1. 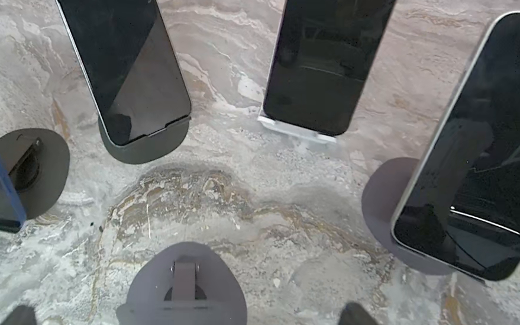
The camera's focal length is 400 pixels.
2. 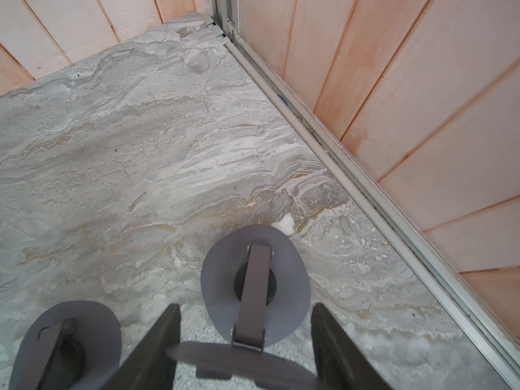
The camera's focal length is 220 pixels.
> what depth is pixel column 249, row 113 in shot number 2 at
251 mm
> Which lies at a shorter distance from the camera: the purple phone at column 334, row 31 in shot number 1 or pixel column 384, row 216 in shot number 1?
the purple phone at column 334, row 31 in shot number 1
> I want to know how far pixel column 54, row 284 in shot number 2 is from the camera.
179 mm
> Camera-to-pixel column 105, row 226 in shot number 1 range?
315 mm
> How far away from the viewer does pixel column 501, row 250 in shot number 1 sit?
281 mm
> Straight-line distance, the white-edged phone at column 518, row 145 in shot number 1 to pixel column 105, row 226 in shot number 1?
281 mm
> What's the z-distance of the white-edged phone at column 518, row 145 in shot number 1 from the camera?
255 mm
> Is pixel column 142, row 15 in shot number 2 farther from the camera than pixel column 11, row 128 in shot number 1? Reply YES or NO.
NO
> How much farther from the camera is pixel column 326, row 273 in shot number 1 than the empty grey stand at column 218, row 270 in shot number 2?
149 mm
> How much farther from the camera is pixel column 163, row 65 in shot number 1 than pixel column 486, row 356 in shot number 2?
109 mm
